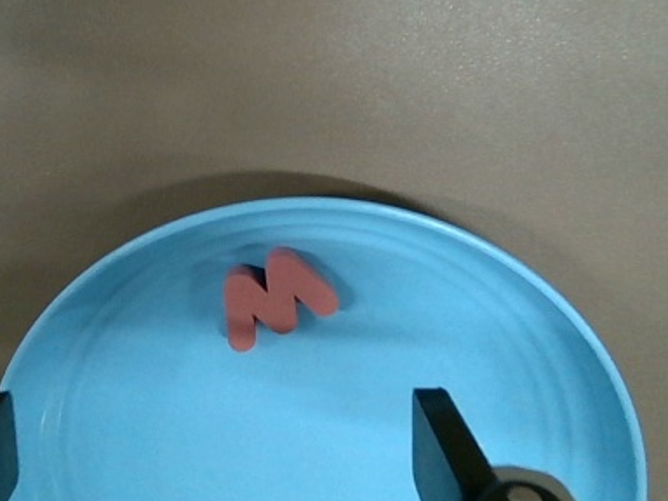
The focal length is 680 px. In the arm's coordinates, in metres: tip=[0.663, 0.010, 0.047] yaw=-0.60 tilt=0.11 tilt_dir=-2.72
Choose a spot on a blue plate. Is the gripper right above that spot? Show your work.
Blue plate: pixel (176, 447)
Where the gripper would land: (231, 318)
Gap right in the image ≈ -0.020 m
Gap up in the image ≈ -0.049 m
Image right, in the arm's axes = (cos(yaw), sin(yaw)) = (cos(-0.60), sin(-0.60)) = (0.825, -0.565)
Image up, in the arm's axes = (-sin(yaw), cos(yaw)) = (0.565, 0.825)
Move = gap right × image right + gap up × image up = -0.020 × (0.825, -0.565) + (-0.049) × (0.565, 0.825) = (-0.044, -0.029) m
Goal = tip + move = (0.663, 0.010) + (-0.044, -0.029) = (0.619, -0.019) m
Distance to move = √((-0.044)² + (-0.029)²) = 0.053 m
Lined up (within 0.02 m)? 0.053 ≥ 0.02, so no
